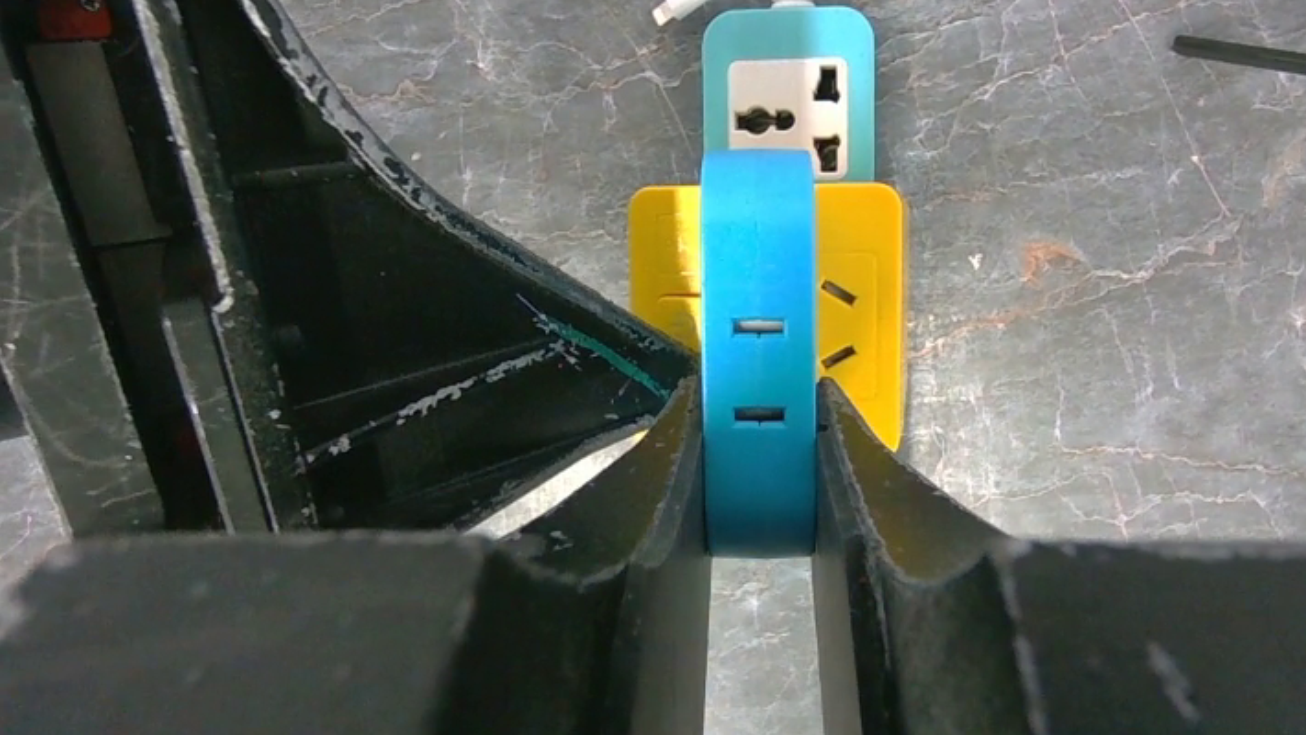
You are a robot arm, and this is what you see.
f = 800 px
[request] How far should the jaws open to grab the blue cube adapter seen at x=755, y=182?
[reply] 1.6 centimetres
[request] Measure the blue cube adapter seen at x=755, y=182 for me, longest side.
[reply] 6.0 centimetres
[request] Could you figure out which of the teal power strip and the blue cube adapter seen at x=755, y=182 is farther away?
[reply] The teal power strip
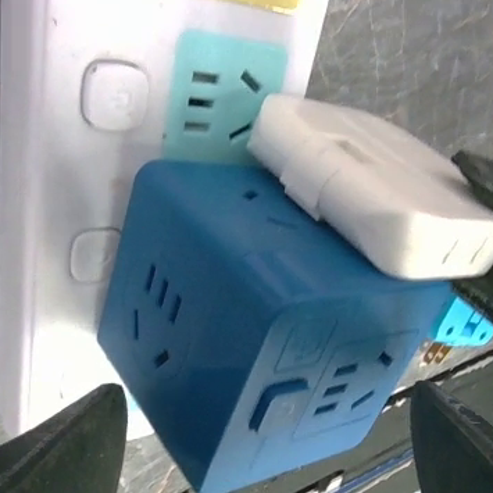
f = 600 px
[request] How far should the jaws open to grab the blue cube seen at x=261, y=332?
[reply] 8.4 centimetres
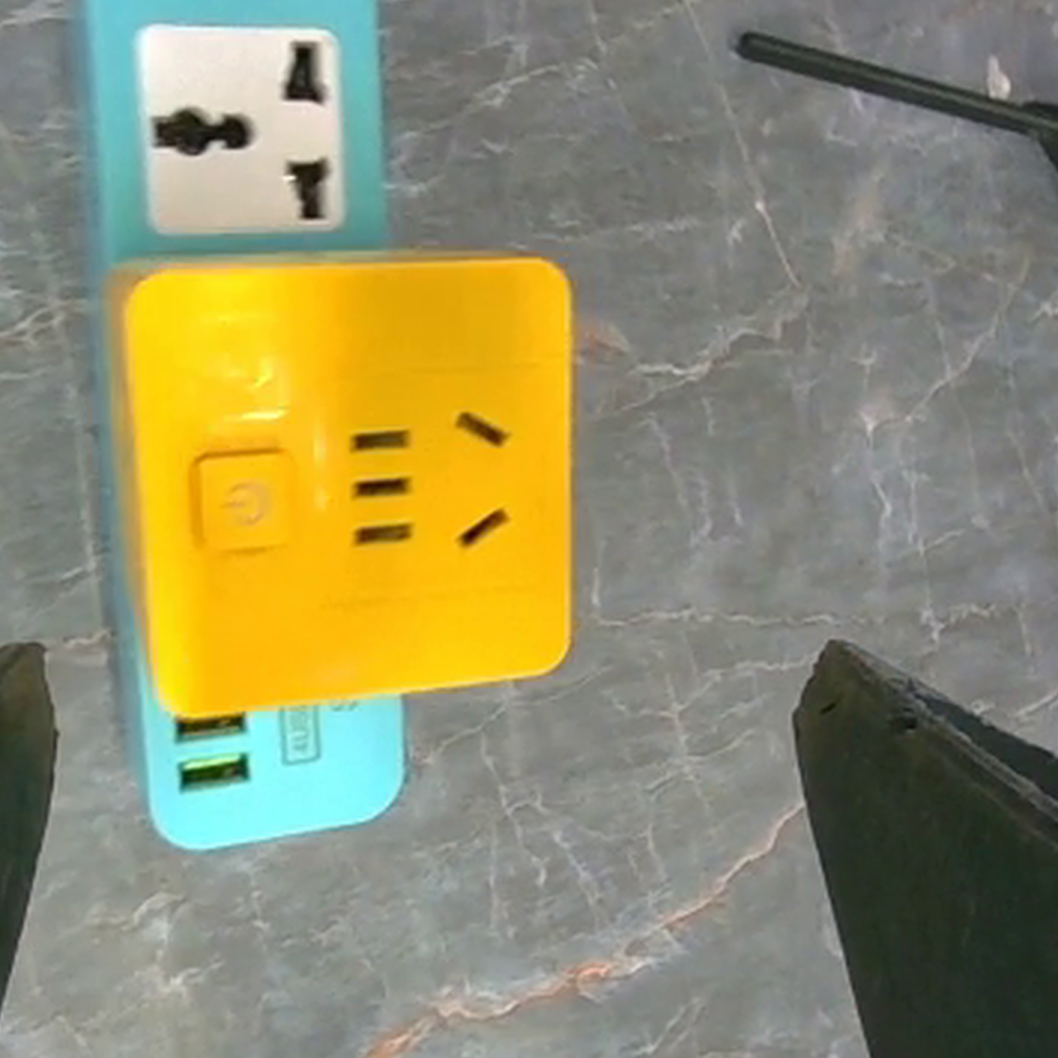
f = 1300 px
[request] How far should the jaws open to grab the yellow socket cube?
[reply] 6.0 centimetres
